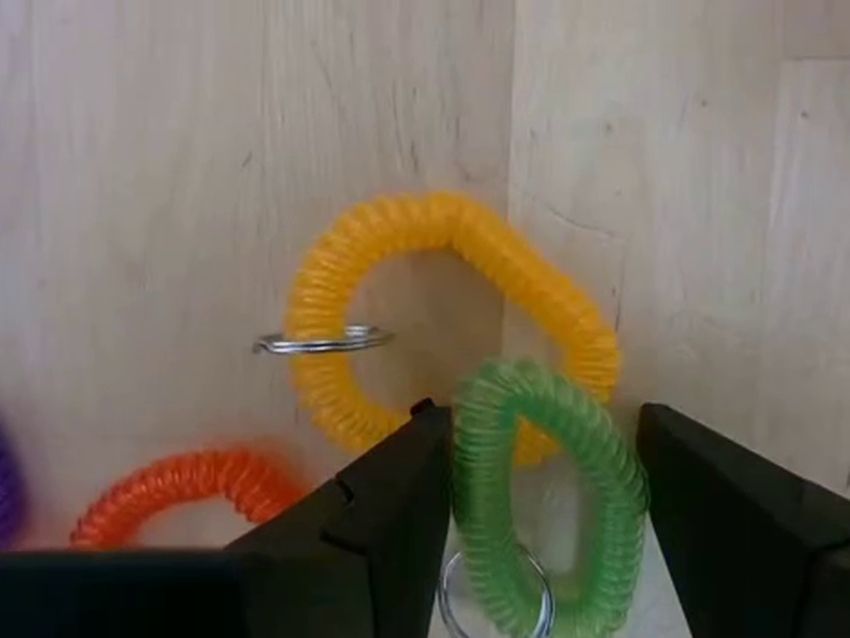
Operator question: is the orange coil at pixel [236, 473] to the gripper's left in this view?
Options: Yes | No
Yes
